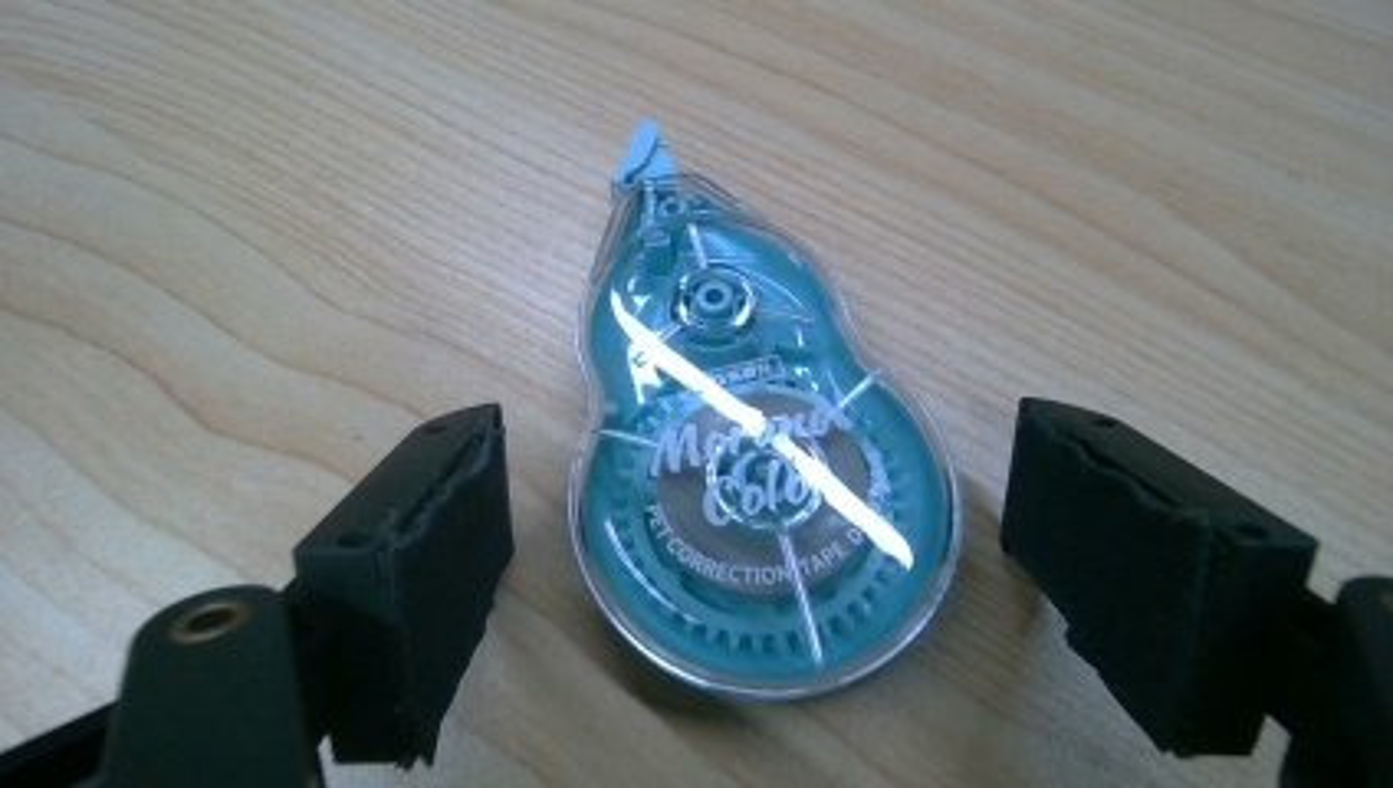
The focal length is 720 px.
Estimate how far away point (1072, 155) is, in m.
0.136
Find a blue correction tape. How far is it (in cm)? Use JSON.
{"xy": [767, 530], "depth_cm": 9.0}
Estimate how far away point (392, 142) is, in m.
0.140
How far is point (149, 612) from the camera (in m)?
0.101
